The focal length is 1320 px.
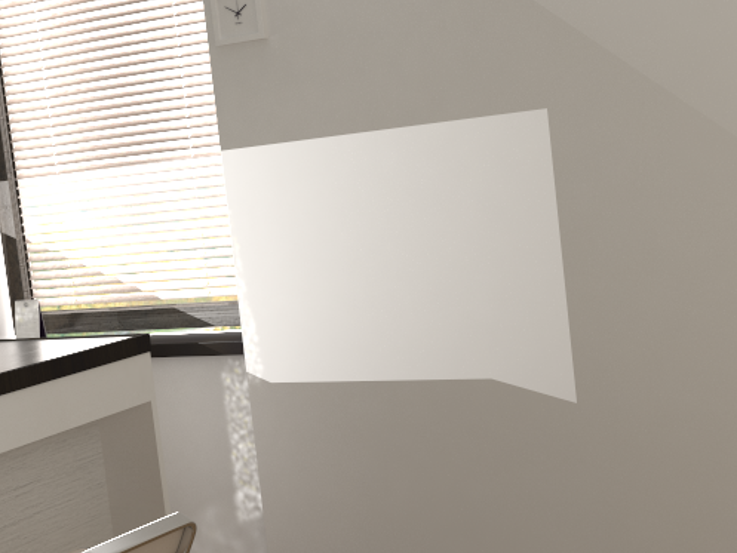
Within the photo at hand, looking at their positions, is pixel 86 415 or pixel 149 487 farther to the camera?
pixel 149 487

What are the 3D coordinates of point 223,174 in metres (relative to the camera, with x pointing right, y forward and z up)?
(-0.51, 4.58, 0.35)

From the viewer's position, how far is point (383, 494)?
4.11 metres

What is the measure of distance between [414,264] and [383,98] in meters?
0.50

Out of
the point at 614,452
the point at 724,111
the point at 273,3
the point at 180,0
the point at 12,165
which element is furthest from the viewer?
the point at 12,165

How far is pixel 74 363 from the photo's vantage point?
350 centimetres

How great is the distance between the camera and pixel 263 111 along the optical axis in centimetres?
414

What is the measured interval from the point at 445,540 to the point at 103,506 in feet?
3.45

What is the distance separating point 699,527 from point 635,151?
1.06m

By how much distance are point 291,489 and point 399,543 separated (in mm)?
410

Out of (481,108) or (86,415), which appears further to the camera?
(481,108)

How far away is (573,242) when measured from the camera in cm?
374

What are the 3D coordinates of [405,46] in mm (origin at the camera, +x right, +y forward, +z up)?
(107, 3892, 671)

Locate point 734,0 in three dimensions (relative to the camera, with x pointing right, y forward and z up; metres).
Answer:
(0.94, 3.47, 0.71)

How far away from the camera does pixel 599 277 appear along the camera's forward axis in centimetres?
371

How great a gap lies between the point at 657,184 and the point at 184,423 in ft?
6.15

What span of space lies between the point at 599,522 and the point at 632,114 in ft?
3.82

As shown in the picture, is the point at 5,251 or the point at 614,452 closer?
the point at 614,452

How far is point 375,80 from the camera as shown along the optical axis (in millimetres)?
3948

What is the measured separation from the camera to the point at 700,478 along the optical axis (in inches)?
144

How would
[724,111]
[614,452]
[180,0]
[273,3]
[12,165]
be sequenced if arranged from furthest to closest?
[12,165] > [180,0] > [273,3] > [614,452] > [724,111]

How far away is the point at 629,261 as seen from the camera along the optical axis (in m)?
3.67

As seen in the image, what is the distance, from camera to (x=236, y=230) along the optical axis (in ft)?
13.9
